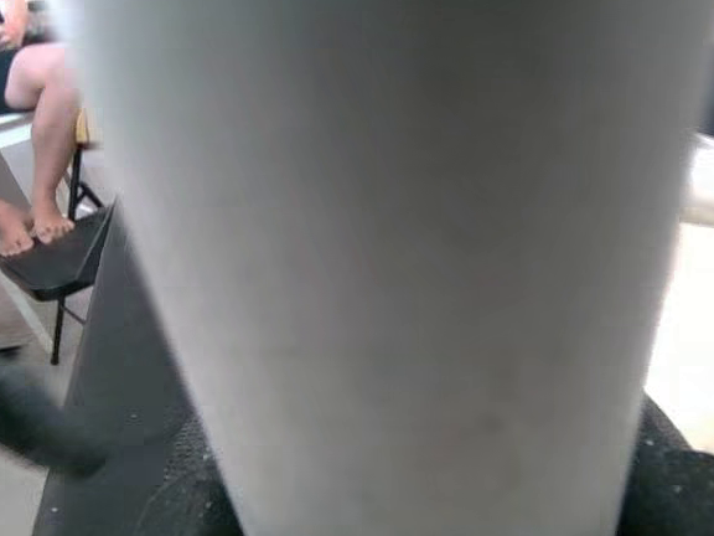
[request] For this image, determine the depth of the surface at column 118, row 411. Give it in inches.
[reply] Looks like 9.2 in.
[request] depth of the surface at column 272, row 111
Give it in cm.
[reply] Approximately 4.0 cm.
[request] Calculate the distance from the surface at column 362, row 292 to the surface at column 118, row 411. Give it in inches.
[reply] It comes to 9.0 in.
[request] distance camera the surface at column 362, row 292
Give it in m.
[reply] Roughly 0.046 m from the viewpoint.
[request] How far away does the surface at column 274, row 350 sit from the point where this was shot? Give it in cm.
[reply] 5.0 cm.
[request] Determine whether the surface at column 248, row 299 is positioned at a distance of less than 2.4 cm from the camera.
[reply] no
